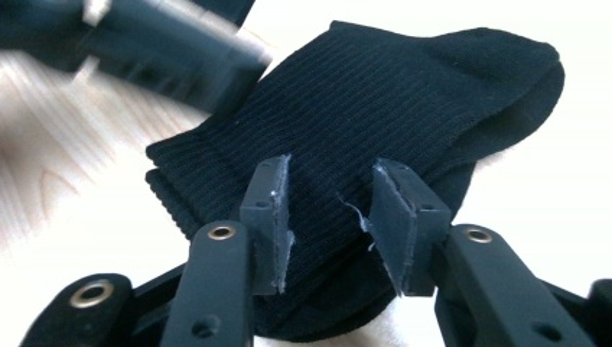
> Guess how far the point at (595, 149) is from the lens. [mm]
131
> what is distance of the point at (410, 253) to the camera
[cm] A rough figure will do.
7
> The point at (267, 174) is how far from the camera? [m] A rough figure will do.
0.08
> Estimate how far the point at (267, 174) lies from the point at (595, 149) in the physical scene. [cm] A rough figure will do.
14
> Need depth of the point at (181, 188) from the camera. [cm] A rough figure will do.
10
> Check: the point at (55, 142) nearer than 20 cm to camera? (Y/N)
Y.
